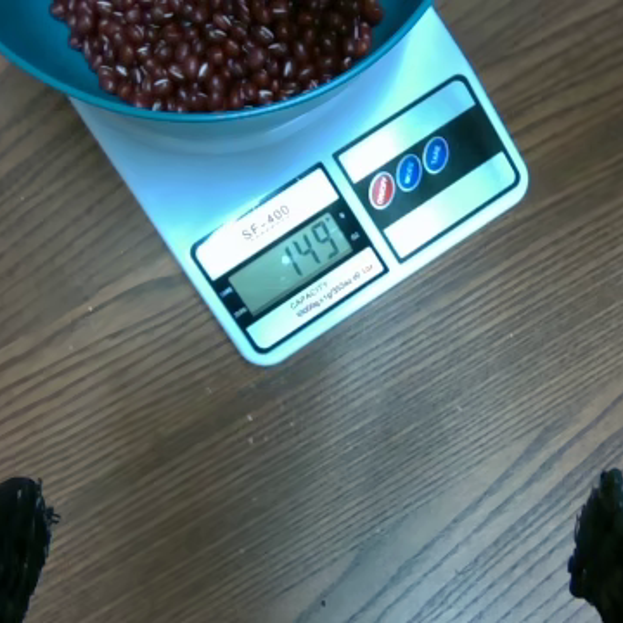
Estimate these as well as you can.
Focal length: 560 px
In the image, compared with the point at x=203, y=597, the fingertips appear higher.
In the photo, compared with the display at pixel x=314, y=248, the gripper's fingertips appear lower.
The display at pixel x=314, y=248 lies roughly 0.164 m from the fingertips.
